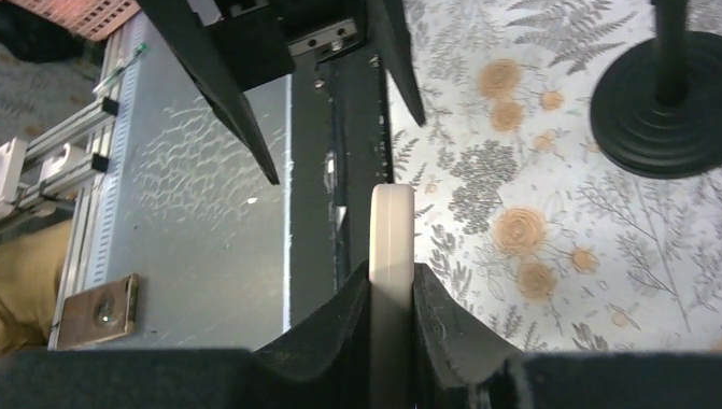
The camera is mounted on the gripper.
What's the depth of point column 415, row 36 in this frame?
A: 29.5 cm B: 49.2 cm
B

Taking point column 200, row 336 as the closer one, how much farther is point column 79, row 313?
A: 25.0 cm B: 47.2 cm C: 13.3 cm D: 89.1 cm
C

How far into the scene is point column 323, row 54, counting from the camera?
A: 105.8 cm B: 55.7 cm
B

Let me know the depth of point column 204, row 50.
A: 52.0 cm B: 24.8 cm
B

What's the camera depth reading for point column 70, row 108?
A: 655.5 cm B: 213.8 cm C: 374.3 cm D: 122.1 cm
B

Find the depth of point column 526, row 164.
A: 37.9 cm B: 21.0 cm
A

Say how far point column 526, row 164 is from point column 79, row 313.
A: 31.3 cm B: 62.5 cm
B

